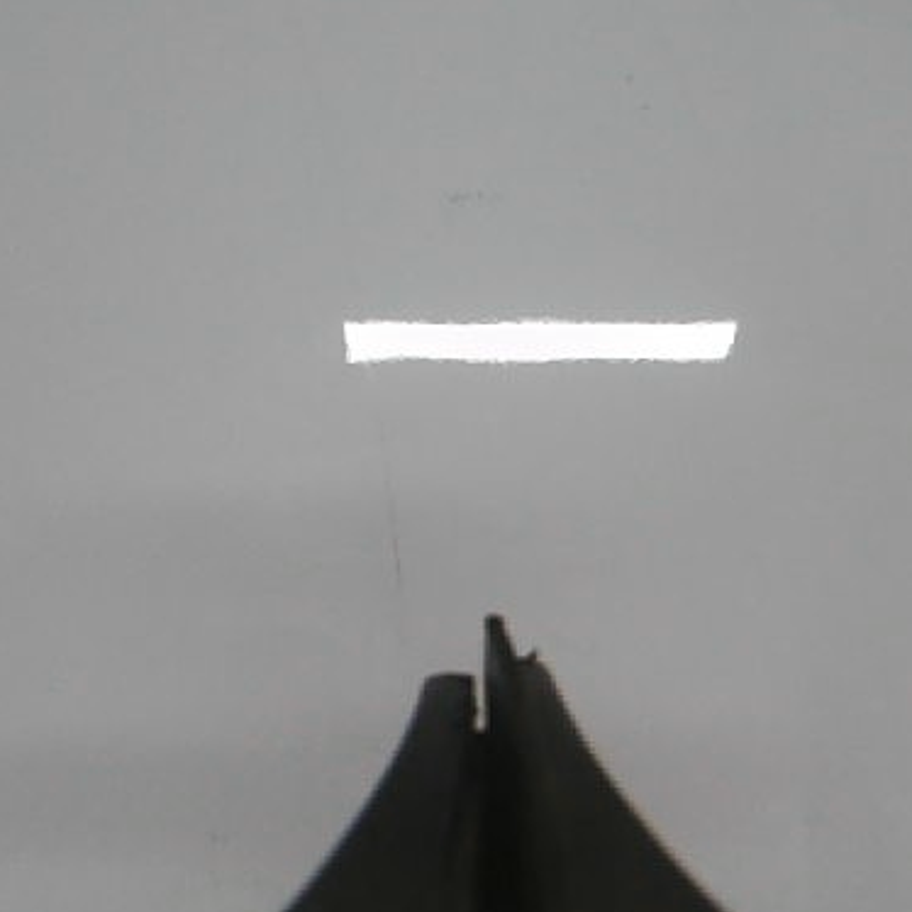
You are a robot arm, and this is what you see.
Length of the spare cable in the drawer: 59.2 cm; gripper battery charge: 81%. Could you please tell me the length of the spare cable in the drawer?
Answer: The spare cable in the drawer is 59.2 cm long.
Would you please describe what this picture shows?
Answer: A dark two-fingered gripper reaches up from the bottom edge in front of a plain grey surface that has a bright white strip and a few faint marks on it.
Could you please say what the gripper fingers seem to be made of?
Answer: Dark plastic or rubber, it seems
How far does the TCP still need to travel forward to reach the level of the bare whiteboard at pixel (x=64, y=167)? I need it in cm.
Answer: Approx. 22.4cm.
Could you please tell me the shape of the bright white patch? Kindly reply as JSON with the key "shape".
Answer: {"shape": "long, thin horizontal strip, roughly rectangular"}
